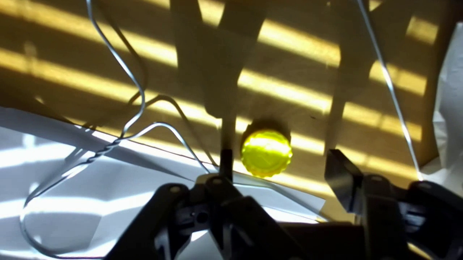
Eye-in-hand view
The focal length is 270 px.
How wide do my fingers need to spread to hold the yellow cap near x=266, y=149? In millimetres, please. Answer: 31 millimetres.
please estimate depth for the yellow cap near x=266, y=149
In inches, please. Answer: 6.3 inches.
